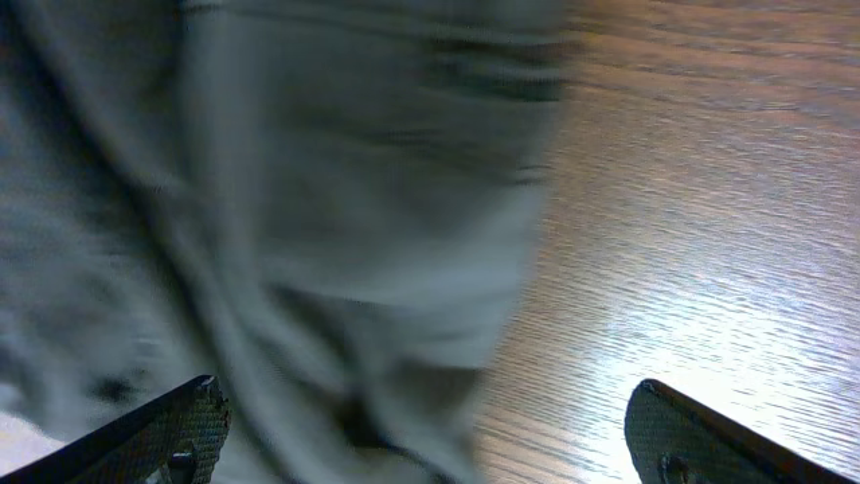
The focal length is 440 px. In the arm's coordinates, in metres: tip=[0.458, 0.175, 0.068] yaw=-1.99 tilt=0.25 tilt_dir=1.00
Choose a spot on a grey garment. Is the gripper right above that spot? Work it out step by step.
Grey garment: pixel (317, 132)
Going straight down, the gripper lands at: (476, 259)
Gap right in the image: about -0.059 m
Gap up in the image: about 0.045 m
Image right, in the arm's axes = (cos(yaw), sin(yaw)) = (cos(-1.99), sin(-1.99)) = (-0.407, -0.913)
Image up, in the arm's axes = (-sin(yaw), cos(yaw)) = (0.913, -0.407)
Move = gap right * image right + gap up * image up = -0.059 * (-0.407, -0.913) + 0.045 * (0.913, -0.407) = (0.065, 0.036) m
New position = tip + move = (0.458, 0.175) + (0.065, 0.036) = (0.523, 0.211) m
Length of the move = sqrt(0.065^2 + 0.036^2) = 0.074 m
Lined up (within 0.02 m)? 0.074 >= 0.02, so no
